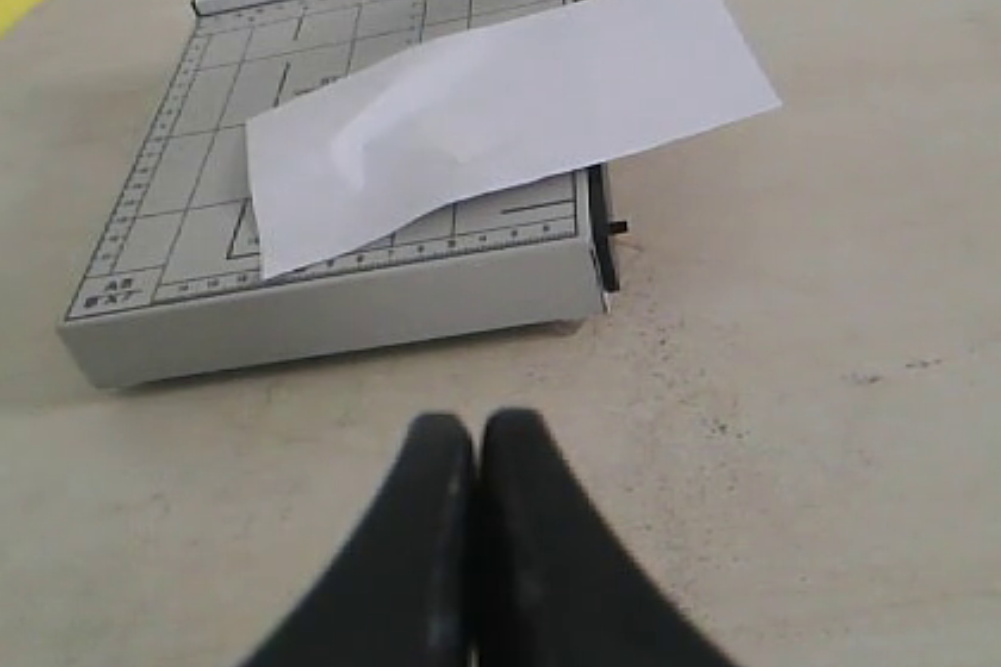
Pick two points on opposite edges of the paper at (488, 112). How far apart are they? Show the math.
True span ≈ 17.4 cm
Opposite edges: (253, 192), (737, 29)
Span in the image = √((737 - 253)² + (192 - 29)²) = 511 px
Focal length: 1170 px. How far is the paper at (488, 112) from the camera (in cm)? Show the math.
Depth = focal length × true span / span in the image = 1170 × 17.4 / 511 = 39.8 cm
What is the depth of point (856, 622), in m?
0.279
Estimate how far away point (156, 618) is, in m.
0.331
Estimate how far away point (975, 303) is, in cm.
34.6
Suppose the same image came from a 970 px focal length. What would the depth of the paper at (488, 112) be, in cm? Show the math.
Depth = focal length × true span / span in the image = 970 × 17.4 / 511 = 33.0 cm
